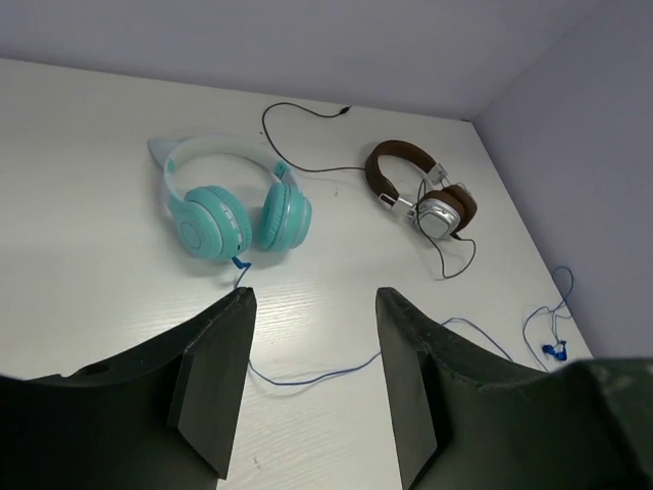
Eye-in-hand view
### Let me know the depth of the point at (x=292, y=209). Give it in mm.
approximately 469 mm

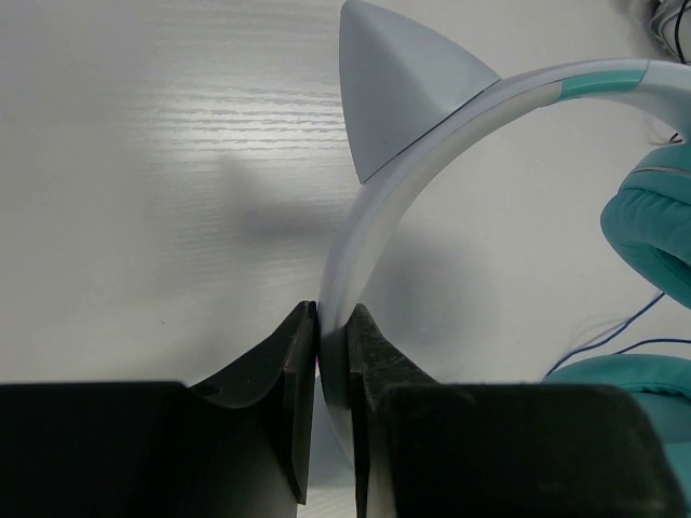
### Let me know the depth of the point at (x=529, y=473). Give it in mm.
approximately 29 mm

